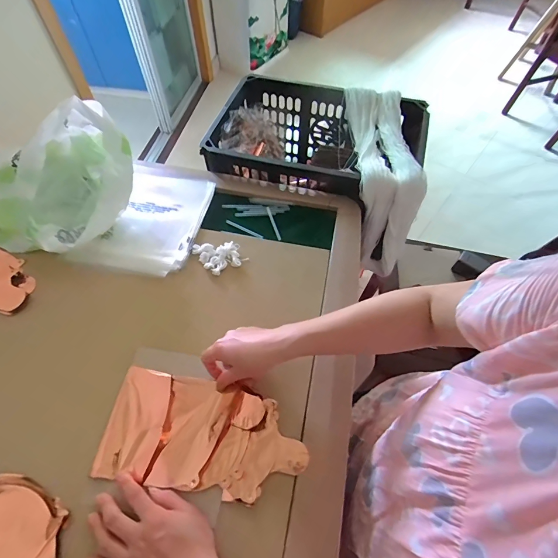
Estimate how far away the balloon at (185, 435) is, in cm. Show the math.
Edge pixels: (107, 422), (309, 459)
True span ≈ 26.1 cm
Span in pixels = sqrt((309 - 107)^2 + (459 - 422)^2) = 205 px
Focal length ≈ 330 px
Depth = focal length * true span / span in pixels = 330 * 26.1 / 205 = 42.0 cm
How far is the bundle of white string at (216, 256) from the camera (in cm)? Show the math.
Edge pixels: (199, 261), (247, 258)
True span ≈ 8.4 cm
Span in pixels = sqrt((247 - 199)^2 + (261 - 258)^2) = 48 px
Depth = focal length * true span / span in pixels = 330 * 8.4 / 48 = 57.8 cm
